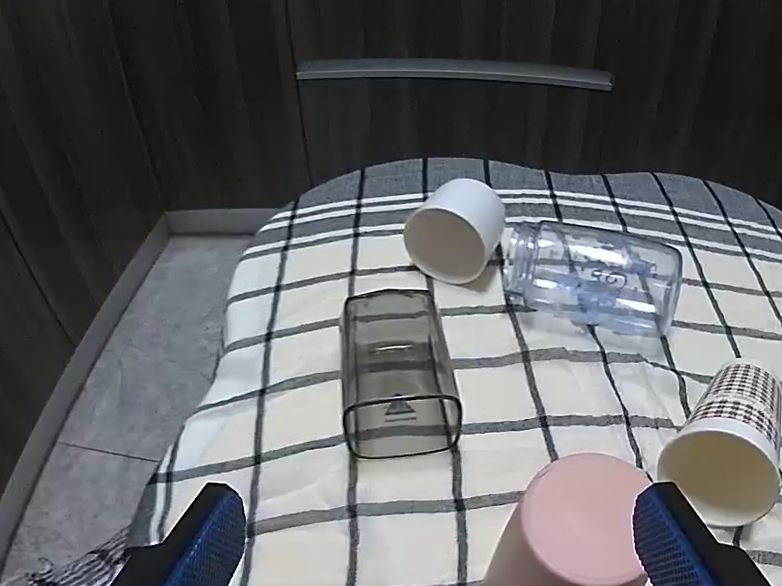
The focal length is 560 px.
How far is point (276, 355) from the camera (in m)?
0.388
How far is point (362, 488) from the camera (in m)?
0.317
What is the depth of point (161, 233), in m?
1.216
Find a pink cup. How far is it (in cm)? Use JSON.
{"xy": [563, 573], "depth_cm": 17.9}
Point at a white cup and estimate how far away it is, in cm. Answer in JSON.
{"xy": [453, 233], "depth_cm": 40.7}
